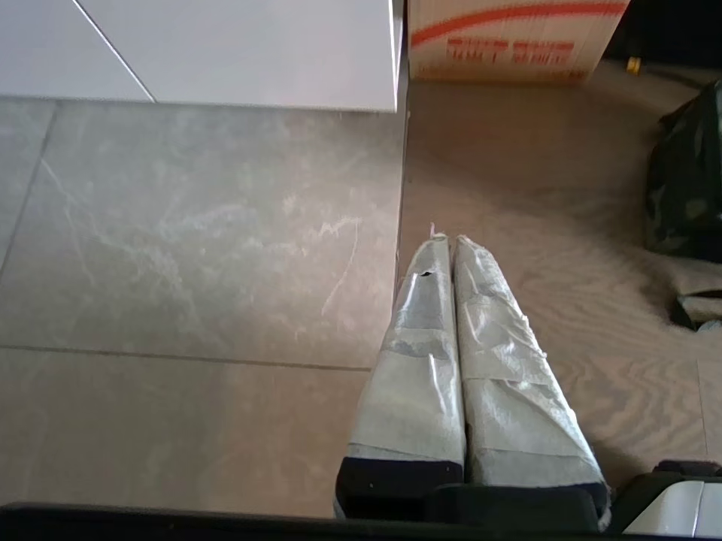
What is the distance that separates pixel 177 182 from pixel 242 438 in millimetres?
427

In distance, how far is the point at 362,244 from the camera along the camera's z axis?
761mm

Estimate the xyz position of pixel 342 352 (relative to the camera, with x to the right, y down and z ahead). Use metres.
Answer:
(-0.024, 0.119, 0.709)

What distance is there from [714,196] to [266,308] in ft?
2.03

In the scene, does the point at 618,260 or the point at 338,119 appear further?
the point at 338,119

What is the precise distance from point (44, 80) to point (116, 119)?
0.495ft

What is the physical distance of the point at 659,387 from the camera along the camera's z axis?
65.0 centimetres

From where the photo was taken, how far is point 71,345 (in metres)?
0.76

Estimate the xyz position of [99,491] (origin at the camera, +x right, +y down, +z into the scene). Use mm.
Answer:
(-357, 304, 692)

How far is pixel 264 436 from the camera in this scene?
68.1 cm

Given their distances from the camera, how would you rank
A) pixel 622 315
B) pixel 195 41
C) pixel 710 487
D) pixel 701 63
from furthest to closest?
1. pixel 701 63
2. pixel 622 315
3. pixel 195 41
4. pixel 710 487

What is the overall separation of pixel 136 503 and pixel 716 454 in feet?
2.60

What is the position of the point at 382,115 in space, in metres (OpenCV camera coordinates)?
(0.039, -0.264, 0.829)

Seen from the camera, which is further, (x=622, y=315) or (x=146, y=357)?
(x=146, y=357)

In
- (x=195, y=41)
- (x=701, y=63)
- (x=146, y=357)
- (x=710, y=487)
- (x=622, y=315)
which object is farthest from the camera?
(x=701, y=63)

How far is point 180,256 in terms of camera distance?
0.78m

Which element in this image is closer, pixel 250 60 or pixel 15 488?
pixel 250 60

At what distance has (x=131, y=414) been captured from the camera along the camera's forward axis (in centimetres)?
71.5

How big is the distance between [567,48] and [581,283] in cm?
36.8

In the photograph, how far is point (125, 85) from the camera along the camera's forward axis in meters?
0.72

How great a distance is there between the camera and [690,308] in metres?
0.67

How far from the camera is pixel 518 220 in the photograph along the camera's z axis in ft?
2.46

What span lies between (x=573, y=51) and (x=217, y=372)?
72.9 centimetres
